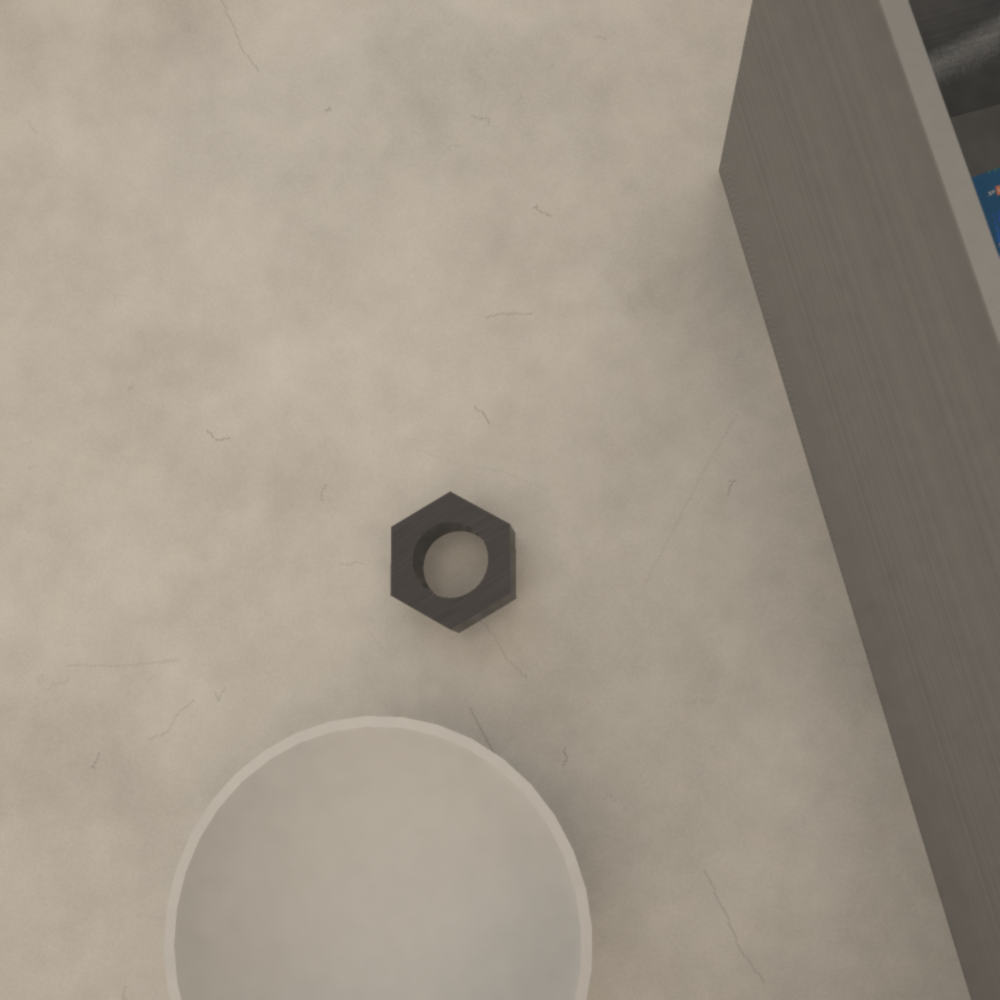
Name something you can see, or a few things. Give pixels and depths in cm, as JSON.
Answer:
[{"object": "nut", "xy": [418, 543], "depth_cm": 35.2}]

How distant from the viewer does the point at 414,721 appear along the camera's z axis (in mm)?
311

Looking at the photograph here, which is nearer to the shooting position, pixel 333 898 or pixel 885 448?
pixel 885 448

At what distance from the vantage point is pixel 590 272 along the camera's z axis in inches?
15.01

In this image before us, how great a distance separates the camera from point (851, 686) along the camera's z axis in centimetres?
34.8

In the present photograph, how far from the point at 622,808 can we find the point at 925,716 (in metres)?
0.100

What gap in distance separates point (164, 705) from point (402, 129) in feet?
0.725

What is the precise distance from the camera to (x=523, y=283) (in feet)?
1.257

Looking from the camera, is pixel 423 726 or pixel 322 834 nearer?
pixel 423 726

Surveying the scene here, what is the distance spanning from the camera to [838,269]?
0.900ft

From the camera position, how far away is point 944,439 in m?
0.231

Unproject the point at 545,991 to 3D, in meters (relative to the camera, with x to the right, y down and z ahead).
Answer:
(0.013, 0.144, 0.319)

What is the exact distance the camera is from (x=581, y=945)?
11.66 inches

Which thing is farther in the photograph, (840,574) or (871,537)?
(840,574)

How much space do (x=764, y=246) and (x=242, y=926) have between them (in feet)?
0.874

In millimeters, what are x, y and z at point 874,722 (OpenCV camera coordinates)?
(118, 70, 345)

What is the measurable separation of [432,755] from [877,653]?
0.140 meters

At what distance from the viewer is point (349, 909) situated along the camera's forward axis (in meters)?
0.348
